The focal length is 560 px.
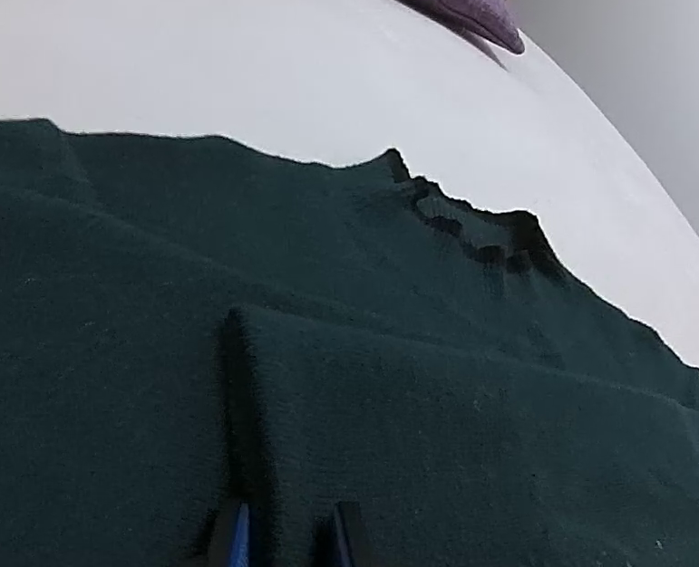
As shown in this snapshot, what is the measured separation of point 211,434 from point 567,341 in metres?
0.190

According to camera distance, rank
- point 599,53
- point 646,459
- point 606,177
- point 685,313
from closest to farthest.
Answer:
point 646,459 → point 685,313 → point 606,177 → point 599,53

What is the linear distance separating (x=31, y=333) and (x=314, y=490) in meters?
0.075

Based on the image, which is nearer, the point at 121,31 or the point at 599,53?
the point at 121,31

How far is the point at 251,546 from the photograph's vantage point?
0.105 metres

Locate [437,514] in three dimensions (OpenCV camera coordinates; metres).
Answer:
(0.025, 0.062, 0.139)

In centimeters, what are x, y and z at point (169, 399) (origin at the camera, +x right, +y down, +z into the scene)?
(-4.1, 2.6, 12.0)

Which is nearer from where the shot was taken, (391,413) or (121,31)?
(391,413)

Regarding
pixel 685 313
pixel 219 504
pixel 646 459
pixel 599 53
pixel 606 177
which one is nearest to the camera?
pixel 219 504

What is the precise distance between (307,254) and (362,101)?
169 millimetres

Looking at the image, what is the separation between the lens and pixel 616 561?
164 mm

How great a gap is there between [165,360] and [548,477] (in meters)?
0.131

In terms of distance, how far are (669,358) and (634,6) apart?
2062 mm

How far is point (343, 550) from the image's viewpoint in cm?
9.5

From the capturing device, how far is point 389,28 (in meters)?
0.490

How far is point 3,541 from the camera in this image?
7.9cm

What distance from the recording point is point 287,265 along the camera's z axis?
0.176 metres

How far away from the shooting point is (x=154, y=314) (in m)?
0.131

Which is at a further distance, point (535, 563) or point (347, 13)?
point (347, 13)

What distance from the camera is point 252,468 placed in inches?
4.62

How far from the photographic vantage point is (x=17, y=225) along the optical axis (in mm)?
120

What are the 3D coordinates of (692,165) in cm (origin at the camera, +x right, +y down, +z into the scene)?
(109.6, -40.8, 148.6)

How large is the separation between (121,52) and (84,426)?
18.7 cm
